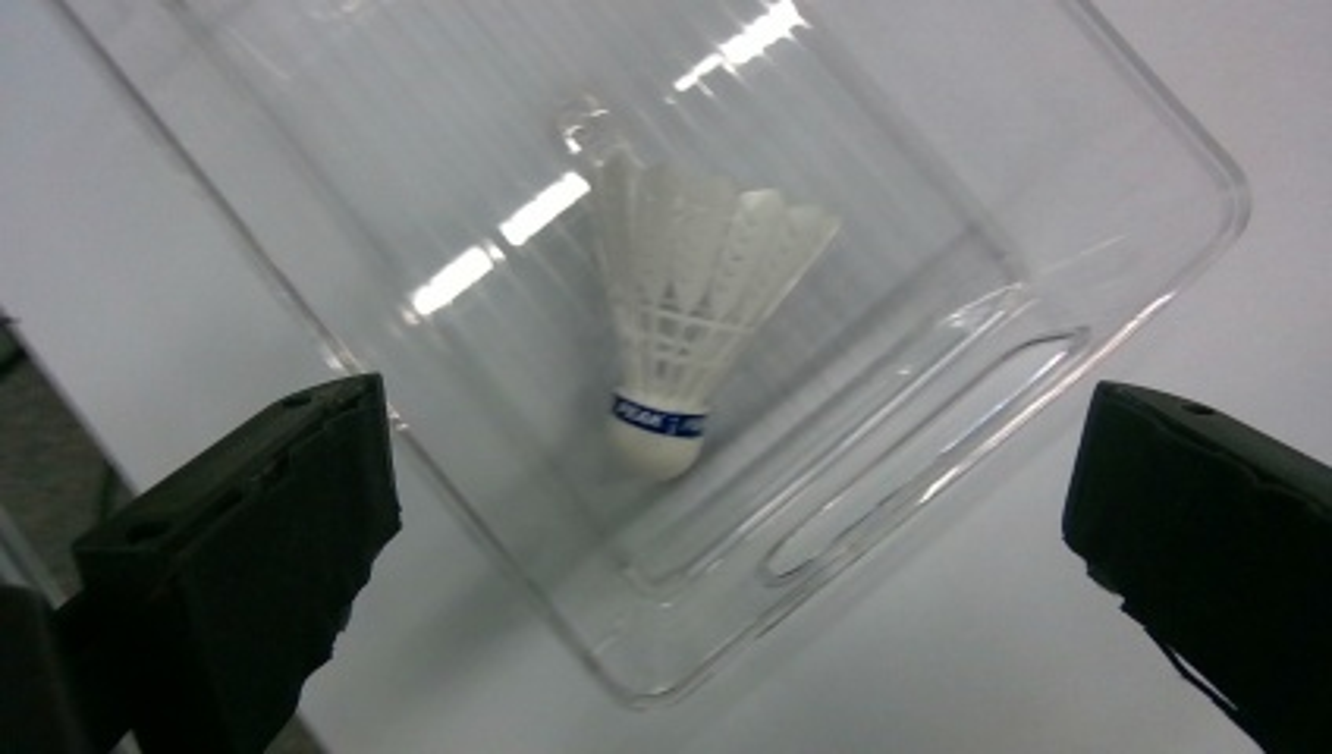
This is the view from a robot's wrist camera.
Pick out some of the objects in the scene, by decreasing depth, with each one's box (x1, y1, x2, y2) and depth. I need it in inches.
- clear plastic bin: [66, 0, 1247, 704]; 8.2 in
- white shuttlecock: [594, 154, 839, 481]; 7.0 in

